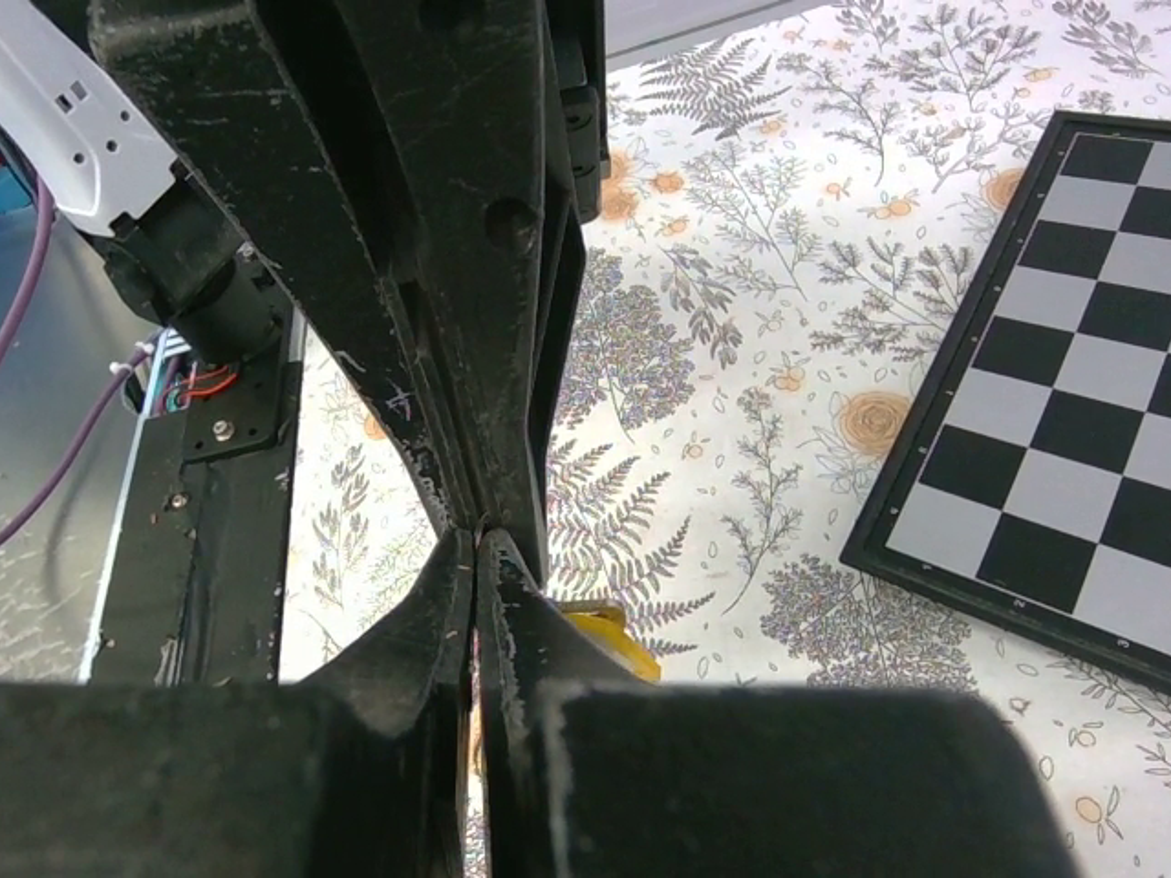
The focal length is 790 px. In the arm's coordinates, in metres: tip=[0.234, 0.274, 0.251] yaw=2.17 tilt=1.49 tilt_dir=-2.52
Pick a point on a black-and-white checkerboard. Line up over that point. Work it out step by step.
Black-and-white checkerboard: pixel (1058, 513)
Going straight down, the gripper lands at: (645, 803)
Error right in the image ≈ 0.190 m
Error up in the image ≈ 0.099 m
Image right, in the arm's axes = (cos(yaw), sin(yaw)) = (cos(2.17), sin(2.17)) = (-0.564, 0.826)
Image up, in the arm's axes = (-sin(yaw), cos(yaw)) = (-0.826, -0.564)
Move = error right × image right + error up × image up = 0.190 × (-0.564, 0.826) + 0.099 × (-0.826, -0.564) = (-0.189, 0.101) m
Goal = tip + move = (0.234, 0.274) + (-0.189, 0.101) = (0.045, 0.375) m
Distance to move = √((-0.189)² + 0.101²) = 0.214 m
Lined up before moving (within 0.02 m)? 0.214 ≥ 0.02, so no
